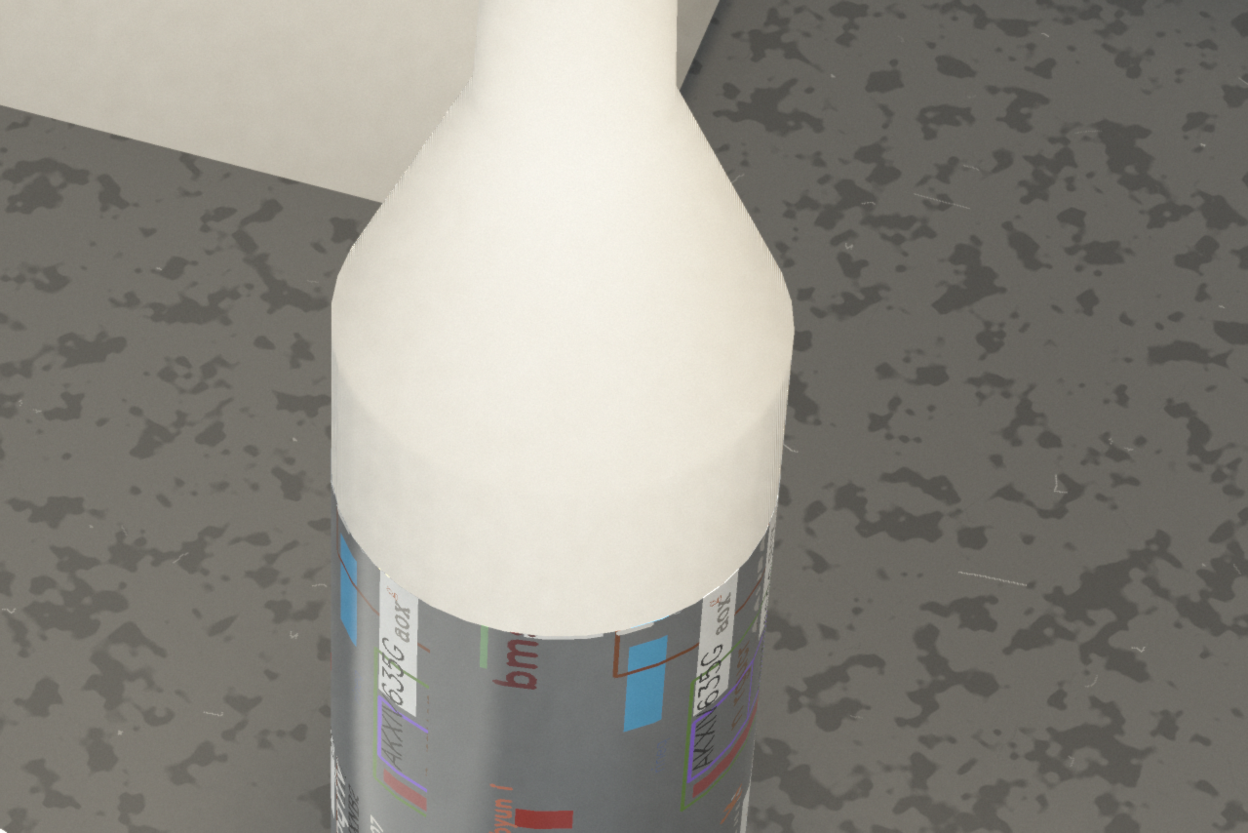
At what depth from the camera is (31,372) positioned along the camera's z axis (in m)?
1.081

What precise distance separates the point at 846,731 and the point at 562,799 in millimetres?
158

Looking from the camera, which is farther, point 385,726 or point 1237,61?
point 1237,61

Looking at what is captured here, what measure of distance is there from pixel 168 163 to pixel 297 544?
0.113m

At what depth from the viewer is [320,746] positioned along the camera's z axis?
101.8 cm

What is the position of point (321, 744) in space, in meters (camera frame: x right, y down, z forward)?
(-0.060, 0.065, 1.018)

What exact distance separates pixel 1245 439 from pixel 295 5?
220mm

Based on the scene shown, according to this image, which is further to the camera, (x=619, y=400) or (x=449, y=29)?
(x=449, y=29)

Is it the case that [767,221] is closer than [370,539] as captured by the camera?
No

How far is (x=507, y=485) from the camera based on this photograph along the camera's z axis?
819 mm

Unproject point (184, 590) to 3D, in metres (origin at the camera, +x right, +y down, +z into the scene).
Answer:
(-0.089, 0.035, 1.043)

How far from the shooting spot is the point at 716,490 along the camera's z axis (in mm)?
833

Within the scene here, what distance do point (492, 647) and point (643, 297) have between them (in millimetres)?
75

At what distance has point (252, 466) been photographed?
1066 millimetres

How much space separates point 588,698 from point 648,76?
12.2cm

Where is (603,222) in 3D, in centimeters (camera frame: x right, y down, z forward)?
(-0.3, -3.0, 80.0)

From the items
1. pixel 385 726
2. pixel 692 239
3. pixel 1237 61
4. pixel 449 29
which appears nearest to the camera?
pixel 692 239

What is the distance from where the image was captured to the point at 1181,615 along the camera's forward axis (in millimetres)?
1050

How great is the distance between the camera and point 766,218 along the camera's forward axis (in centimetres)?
112.0

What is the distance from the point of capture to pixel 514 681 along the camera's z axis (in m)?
0.854

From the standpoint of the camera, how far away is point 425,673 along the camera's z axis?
86.2 centimetres

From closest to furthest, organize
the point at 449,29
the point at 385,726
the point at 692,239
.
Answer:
the point at 692,239 < the point at 385,726 < the point at 449,29

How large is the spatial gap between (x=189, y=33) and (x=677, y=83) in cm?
10.6
